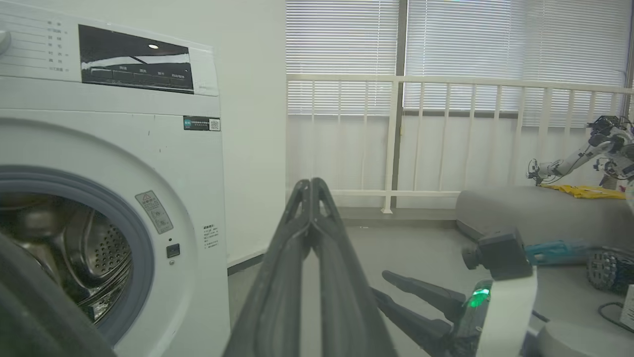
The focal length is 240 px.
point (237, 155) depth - 3.8ft
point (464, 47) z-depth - 5.3ft
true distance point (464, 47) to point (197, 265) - 6.4ft
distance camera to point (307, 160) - 6.1ft
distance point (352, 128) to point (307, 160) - 1.4ft
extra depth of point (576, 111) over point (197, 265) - 3.5ft
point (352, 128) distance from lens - 5.8ft
